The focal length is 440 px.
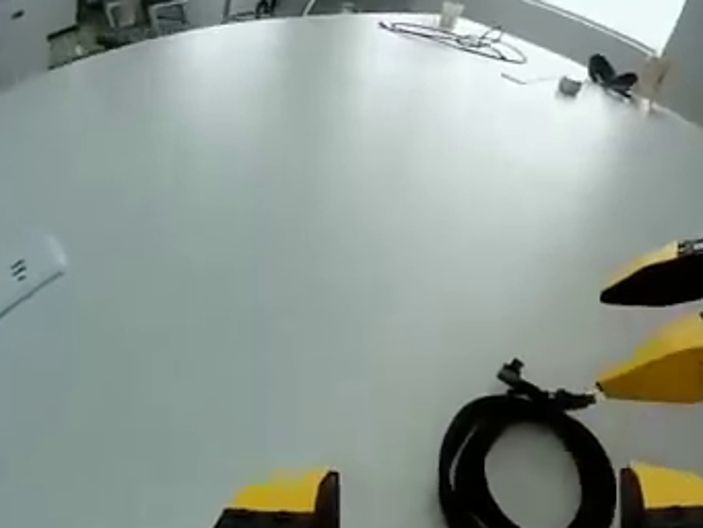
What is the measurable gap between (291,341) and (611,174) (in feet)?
1.730

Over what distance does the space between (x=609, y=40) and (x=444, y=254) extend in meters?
1.889

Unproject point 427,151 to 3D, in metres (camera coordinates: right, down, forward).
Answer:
(0.084, -0.131, 0.489)

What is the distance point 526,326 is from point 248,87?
1.633ft

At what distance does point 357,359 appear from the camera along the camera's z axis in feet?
0.852

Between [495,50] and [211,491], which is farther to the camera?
[495,50]

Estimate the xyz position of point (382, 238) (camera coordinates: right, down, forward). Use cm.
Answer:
(2.5, -2.1, 35.3)

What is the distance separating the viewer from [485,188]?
0.440 metres

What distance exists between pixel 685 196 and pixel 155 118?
2.601 ft

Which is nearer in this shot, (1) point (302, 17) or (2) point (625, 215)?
(2) point (625, 215)

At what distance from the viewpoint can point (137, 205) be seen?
35.2 cm

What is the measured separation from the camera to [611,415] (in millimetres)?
236

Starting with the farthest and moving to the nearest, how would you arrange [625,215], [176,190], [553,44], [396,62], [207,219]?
[553,44], [396,62], [625,215], [176,190], [207,219]

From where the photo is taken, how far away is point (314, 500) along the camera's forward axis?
0.091 metres

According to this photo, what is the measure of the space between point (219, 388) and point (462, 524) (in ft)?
0.488

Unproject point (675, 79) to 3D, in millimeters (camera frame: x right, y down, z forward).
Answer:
(1325, -845, 1368)

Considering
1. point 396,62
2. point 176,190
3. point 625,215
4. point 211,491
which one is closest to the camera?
point 211,491

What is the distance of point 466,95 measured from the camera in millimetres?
683

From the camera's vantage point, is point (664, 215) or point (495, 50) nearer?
point (664, 215)

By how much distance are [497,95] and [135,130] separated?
23.79 inches

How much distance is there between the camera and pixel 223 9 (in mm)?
2521

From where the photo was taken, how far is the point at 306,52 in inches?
29.58

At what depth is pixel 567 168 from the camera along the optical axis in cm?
52.6
